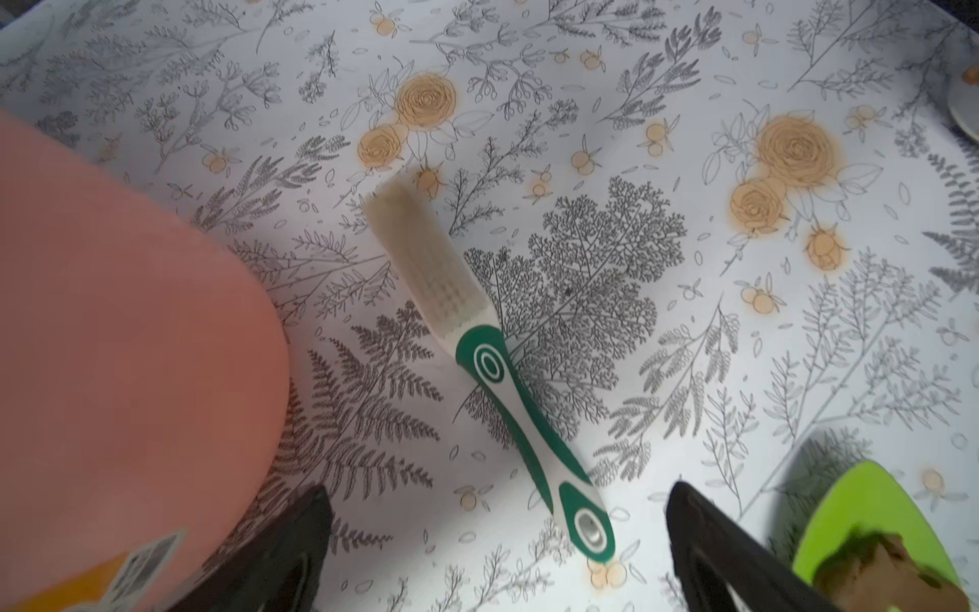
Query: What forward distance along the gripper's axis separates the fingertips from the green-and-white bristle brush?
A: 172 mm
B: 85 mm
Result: B: 85 mm
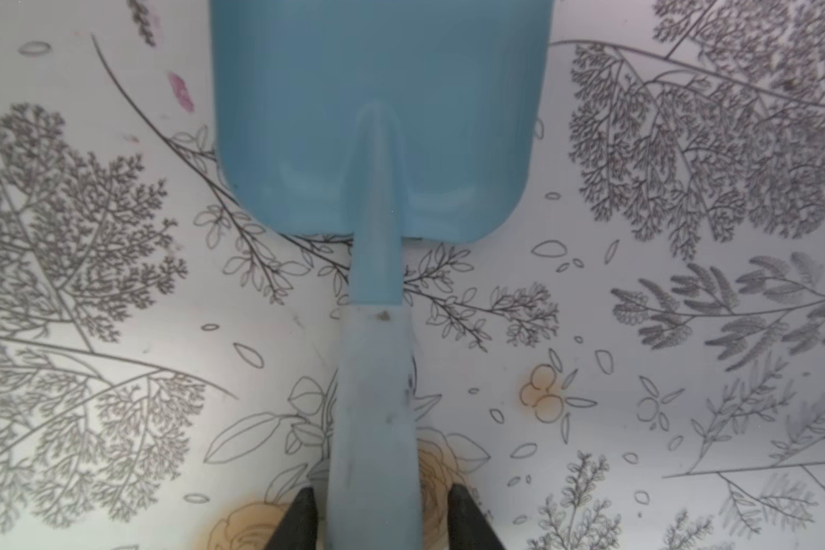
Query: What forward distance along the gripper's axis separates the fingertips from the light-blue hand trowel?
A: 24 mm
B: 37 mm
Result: B: 37 mm
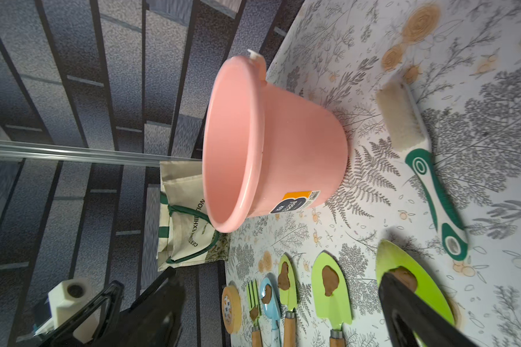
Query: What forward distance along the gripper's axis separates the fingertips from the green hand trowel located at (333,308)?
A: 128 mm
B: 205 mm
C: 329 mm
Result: A: 128 mm
